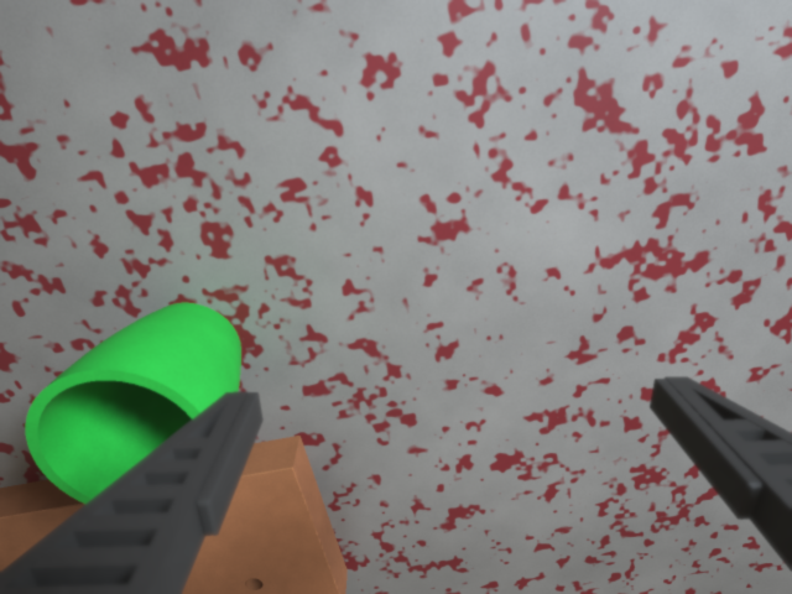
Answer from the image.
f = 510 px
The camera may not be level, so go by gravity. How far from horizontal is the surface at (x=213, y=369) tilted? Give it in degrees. 84 degrees.
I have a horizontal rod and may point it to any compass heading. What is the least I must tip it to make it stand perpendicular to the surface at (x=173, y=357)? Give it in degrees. 4 degrees.
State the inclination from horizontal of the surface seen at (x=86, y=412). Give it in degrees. 84 degrees.
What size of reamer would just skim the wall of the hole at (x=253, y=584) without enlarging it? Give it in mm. 9mm.
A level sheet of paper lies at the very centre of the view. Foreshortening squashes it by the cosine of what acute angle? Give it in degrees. 25 degrees.
